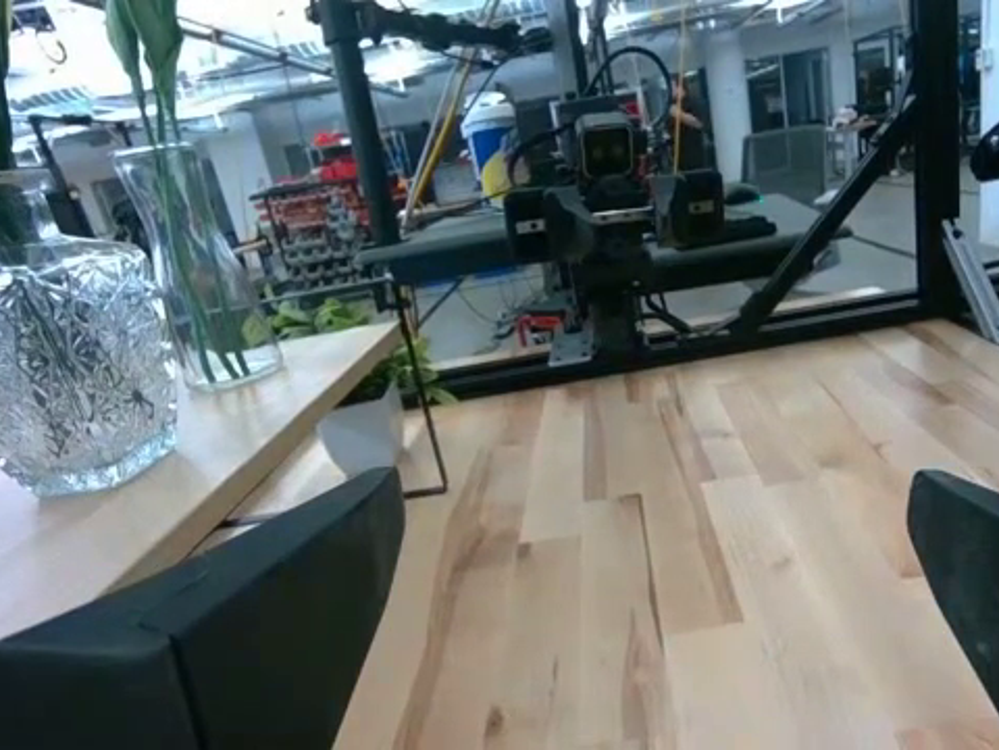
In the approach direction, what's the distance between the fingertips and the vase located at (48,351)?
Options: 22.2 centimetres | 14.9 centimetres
14.9 centimetres
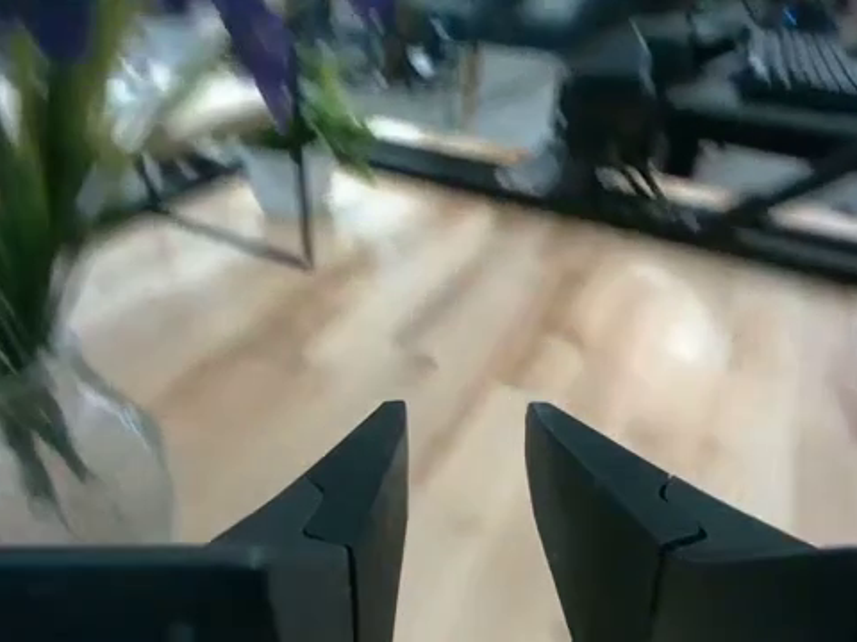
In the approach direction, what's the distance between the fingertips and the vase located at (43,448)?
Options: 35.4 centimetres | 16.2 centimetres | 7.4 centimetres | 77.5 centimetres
7.4 centimetres
